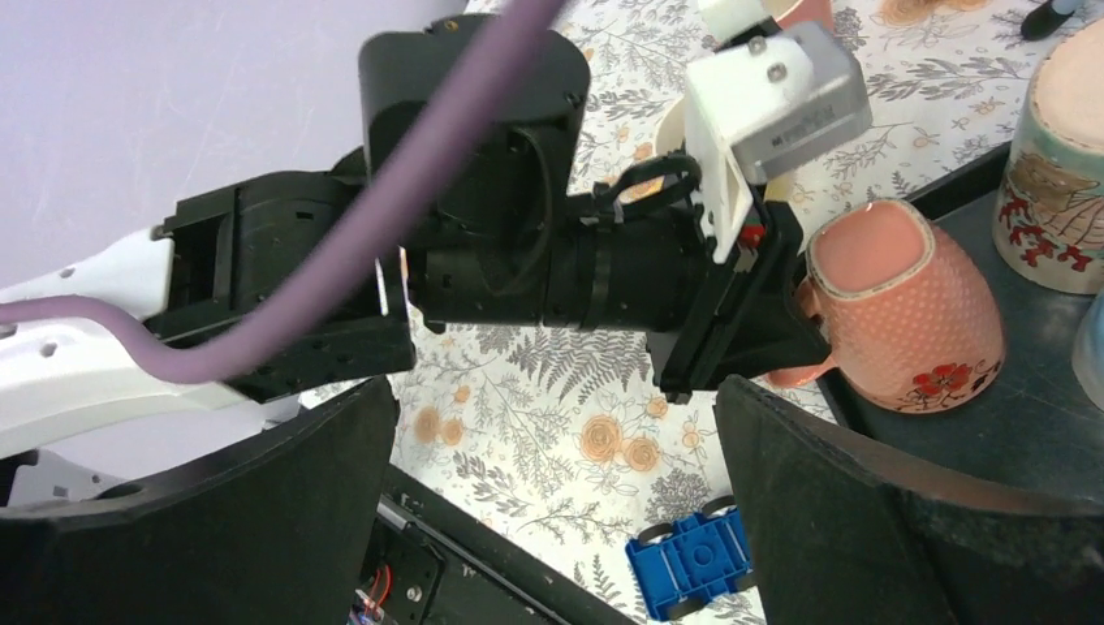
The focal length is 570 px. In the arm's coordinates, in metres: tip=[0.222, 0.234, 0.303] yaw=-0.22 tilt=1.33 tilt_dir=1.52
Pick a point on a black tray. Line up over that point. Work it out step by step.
Black tray: at (1021, 439)
Where the gripper would land: (816, 489)
Gap right in the image ≈ 0.115 m
Gap up in the image ≈ 0.020 m
Image right, in the arm's axes = (cos(yaw), sin(yaw)) = (cos(-0.22), sin(-0.22)) = (0.976, -0.218)
Image up, in the arm's axes = (-sin(yaw), cos(yaw)) = (0.218, 0.976)
Move = gap right · image right + gap up · image up = 0.115 · (0.976, -0.218) + 0.020 · (0.218, 0.976) = (0.117, -0.006) m
New position = tip + move = (0.222, 0.234) + (0.117, -0.006) = (0.339, 0.228) m
Length of the move = √(0.117² + (-0.006)²) = 0.117 m
Lined up to begin with (within 0.02 m)? 0.117 ≥ 0.02, so no
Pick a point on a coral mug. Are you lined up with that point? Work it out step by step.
Coral mug: at (895, 293)
Where the gripper would land: (816, 489)
Gap right in the image ≈ 0.076 m
Gap up in the image ≈ 0.061 m
Image right, in the arm's axes = (cos(yaw), sin(yaw)) = (cos(-0.22), sin(-0.22)) = (0.976, -0.218)
Image up, in the arm's axes = (-sin(yaw), cos(yaw)) = (0.218, 0.976)
Move = gap right · image right + gap up · image up = 0.076 · (0.976, -0.218) + 0.061 · (0.218, 0.976) = (0.087, 0.043) m
New position = tip + move = (0.222, 0.234) + (0.087, 0.043) = (0.309, 0.277) m
Length of the move = √(0.087² + 0.043²) = 0.097 m
Lined up (within 0.02 m)? 0.097 ≥ 0.02, so no
